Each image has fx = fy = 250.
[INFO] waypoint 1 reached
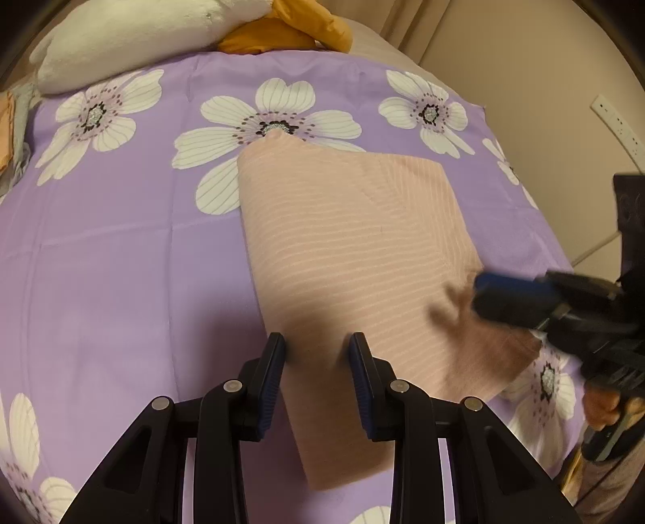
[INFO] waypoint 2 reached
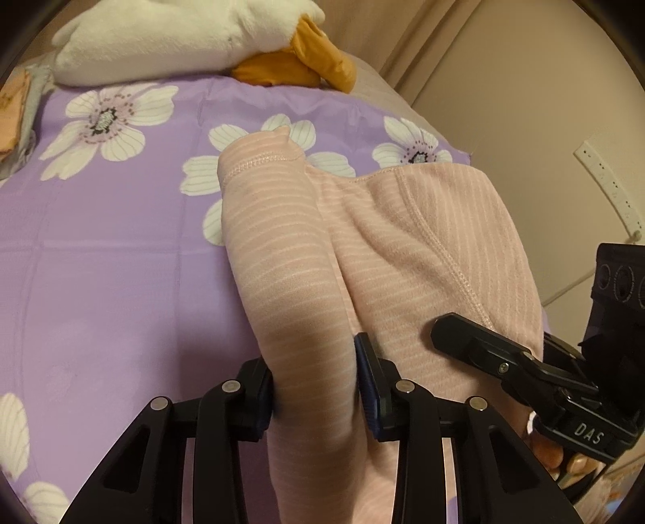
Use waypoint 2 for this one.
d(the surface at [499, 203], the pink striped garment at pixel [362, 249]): 9 centimetres
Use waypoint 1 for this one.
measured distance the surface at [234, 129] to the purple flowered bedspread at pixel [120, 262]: 20 centimetres
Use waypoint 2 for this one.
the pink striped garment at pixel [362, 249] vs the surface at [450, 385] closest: The surface at [450, 385]
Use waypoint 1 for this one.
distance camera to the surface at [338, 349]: 13 centimetres
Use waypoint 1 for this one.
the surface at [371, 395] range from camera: 8 centimetres
